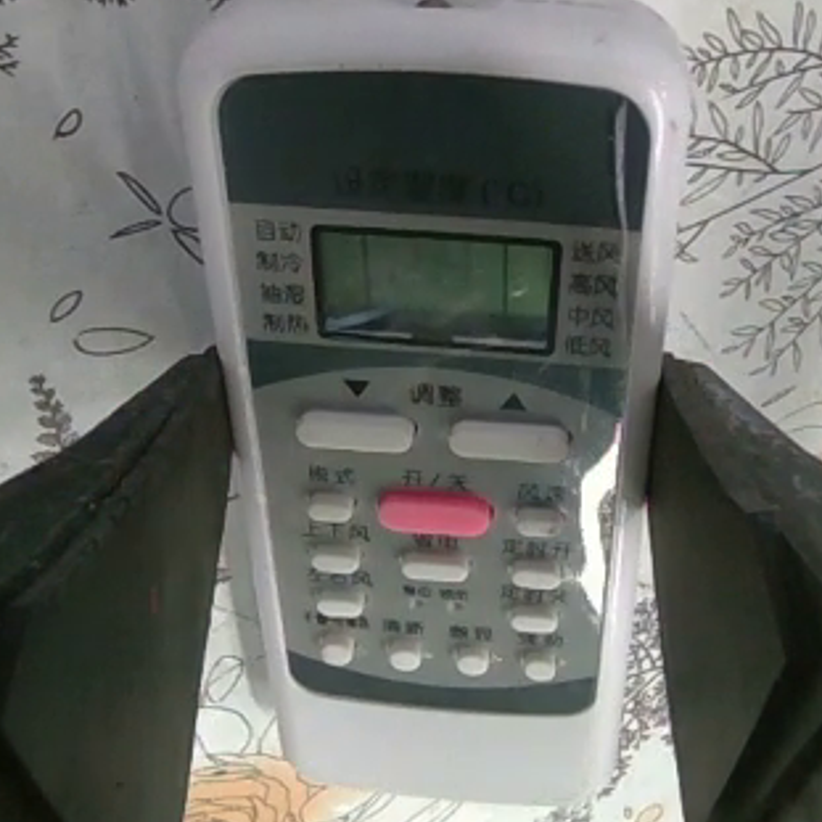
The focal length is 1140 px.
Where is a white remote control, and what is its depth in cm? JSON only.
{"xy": [429, 125], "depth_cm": 11.6}
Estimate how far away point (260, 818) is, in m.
0.205
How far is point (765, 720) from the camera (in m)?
0.089
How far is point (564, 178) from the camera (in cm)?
11.8
